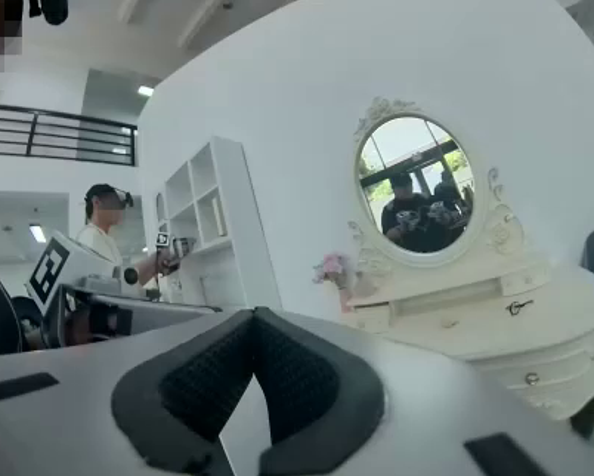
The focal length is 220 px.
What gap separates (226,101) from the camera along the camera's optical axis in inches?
56.24

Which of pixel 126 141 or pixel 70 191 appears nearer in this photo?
pixel 70 191

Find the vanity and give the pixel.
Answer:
(504, 318)

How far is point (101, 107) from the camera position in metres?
2.418

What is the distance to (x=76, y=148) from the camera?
2016 mm

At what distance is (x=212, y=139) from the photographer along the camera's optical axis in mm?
1196

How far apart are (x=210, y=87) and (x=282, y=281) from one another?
1664mm

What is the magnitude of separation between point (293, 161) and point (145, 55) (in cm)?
389.4

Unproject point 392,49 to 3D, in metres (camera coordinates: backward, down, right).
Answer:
(-0.770, -0.800, 0.464)

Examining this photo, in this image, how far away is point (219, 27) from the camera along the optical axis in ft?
8.349

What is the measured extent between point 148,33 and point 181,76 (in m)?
1.898

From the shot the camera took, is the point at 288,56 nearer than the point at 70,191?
Yes

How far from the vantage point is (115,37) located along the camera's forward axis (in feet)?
6.404

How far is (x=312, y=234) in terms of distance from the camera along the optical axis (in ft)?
3.753

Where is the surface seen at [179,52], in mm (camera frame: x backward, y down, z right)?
(-2730, -3227, -1956)

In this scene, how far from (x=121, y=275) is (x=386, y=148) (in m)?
1.018

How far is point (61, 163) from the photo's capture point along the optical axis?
71.92 inches

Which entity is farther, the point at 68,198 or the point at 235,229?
the point at 68,198
